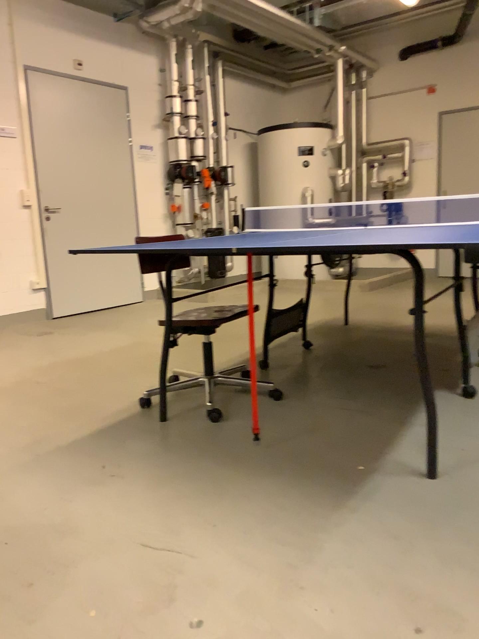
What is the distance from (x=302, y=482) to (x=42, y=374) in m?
1.93

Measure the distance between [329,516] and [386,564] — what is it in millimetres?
241

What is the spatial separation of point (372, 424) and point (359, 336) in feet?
5.15

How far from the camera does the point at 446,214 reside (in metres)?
2.81

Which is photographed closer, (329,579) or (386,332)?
(329,579)

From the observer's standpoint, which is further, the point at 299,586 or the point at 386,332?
the point at 386,332

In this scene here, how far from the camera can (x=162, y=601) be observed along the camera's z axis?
119 cm

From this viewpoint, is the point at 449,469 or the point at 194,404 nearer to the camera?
the point at 449,469

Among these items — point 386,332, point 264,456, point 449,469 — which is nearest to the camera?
point 449,469

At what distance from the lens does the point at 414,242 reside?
141 cm

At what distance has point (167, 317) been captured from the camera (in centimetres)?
246

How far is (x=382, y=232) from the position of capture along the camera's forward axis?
1603 mm

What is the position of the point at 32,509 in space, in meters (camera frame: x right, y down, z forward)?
(-0.63, 0.60, 1.61)

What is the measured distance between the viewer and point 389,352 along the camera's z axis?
324 cm

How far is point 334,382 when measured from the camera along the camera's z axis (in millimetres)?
2727

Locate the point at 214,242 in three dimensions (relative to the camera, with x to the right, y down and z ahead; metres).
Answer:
(-0.08, -0.23, 1.75)

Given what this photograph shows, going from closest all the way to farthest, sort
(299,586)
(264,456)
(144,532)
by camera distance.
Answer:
(299,586), (144,532), (264,456)

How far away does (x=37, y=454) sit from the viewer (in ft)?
6.53

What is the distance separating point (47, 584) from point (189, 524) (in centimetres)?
39

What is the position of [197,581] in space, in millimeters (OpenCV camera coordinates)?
(-97, 631, 1242)

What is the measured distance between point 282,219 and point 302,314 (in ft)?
1.99

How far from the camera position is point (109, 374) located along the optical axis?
9.89 feet

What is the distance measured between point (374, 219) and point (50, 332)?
273 centimetres
